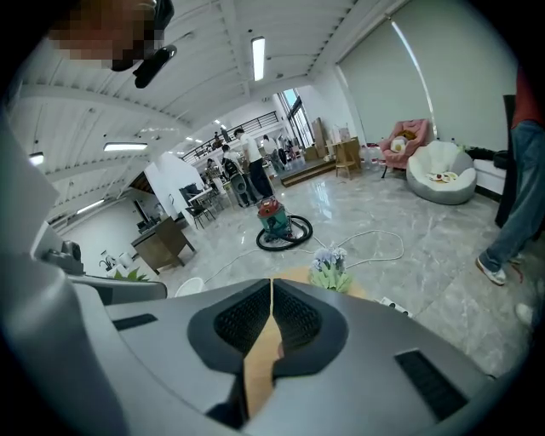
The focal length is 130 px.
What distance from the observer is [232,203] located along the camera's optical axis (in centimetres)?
353.2

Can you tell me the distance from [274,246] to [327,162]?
3084 millimetres

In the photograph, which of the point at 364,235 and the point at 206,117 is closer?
the point at 364,235

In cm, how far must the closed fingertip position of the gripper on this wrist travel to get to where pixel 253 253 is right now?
138.5

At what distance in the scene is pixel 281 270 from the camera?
105.8cm

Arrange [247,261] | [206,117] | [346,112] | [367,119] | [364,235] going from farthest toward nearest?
[206,117] > [346,112] > [367,119] > [247,261] > [364,235]

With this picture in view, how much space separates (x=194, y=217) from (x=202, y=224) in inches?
12.25

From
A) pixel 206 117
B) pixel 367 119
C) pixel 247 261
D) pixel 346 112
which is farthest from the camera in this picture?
pixel 206 117

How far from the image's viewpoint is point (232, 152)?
8.706 feet

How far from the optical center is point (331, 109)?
2629 mm

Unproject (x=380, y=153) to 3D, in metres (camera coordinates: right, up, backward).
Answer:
(2.031, 1.157, -1.819)

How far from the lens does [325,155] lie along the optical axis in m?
3.675

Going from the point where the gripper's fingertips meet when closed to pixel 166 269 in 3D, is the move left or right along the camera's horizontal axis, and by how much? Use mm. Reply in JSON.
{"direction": "left", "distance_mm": 1915}

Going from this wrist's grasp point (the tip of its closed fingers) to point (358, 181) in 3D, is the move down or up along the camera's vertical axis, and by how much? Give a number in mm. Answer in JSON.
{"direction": "up", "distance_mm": 645}

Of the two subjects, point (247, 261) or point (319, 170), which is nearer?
point (247, 261)

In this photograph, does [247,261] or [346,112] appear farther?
[346,112]

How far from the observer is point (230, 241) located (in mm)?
1904

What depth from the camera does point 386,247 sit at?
2.556ft

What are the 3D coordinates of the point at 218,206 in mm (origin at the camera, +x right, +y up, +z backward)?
(-1723, 312, -4056)

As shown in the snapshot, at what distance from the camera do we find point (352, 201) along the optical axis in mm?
1522

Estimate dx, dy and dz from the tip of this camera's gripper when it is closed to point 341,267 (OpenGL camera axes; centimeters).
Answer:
(21.5, -9.9, -22.7)

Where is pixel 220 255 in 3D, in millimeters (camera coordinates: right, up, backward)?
(-694, -548, -1655)

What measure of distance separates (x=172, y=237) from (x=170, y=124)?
2808mm

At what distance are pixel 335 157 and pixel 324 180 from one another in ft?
4.221

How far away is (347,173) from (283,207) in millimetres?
2064

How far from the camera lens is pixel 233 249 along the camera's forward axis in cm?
165.8

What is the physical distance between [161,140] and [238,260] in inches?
163.72
